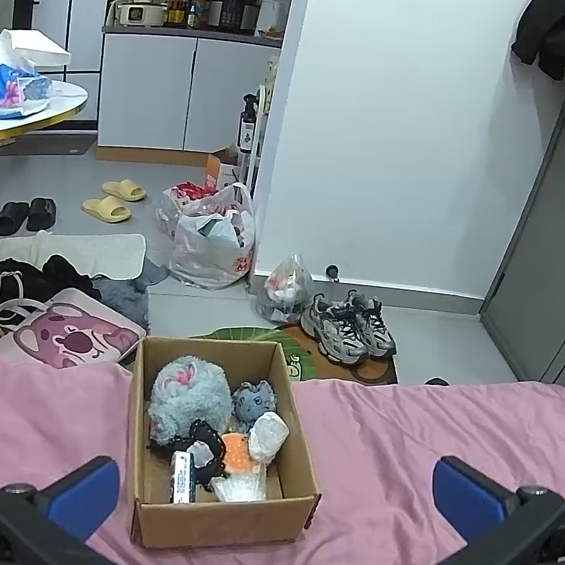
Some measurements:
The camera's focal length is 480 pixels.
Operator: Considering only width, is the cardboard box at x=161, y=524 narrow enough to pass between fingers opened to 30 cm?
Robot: yes
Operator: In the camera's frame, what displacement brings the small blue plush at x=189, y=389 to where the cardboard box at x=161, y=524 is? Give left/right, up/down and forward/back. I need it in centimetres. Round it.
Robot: 1 cm left, 11 cm down and 11 cm back
